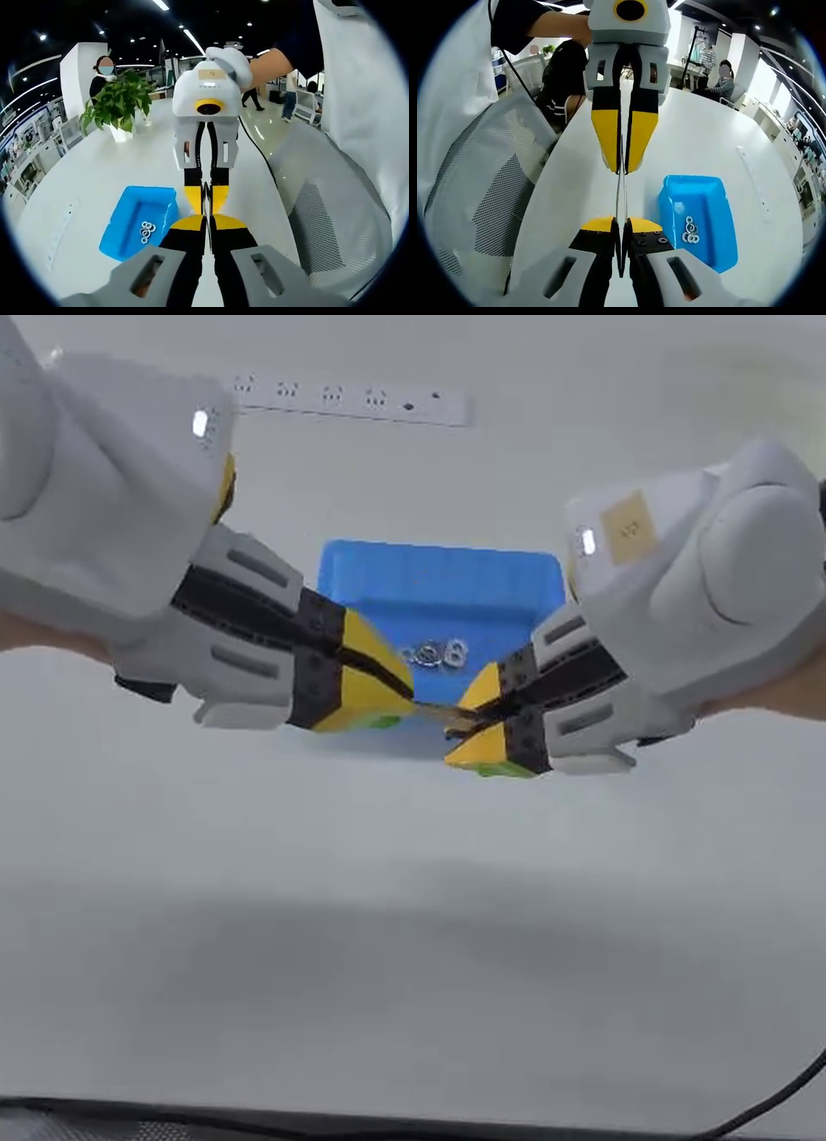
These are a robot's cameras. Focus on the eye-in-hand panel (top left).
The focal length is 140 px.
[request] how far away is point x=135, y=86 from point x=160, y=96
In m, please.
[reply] 2.286 m
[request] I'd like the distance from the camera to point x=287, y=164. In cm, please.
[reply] 31.5 cm
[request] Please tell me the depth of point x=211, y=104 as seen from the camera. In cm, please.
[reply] 11.5 cm
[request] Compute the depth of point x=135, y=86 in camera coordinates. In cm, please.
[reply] 48.0 cm
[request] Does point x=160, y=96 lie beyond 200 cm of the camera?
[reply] yes
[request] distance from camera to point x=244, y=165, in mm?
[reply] 385 mm
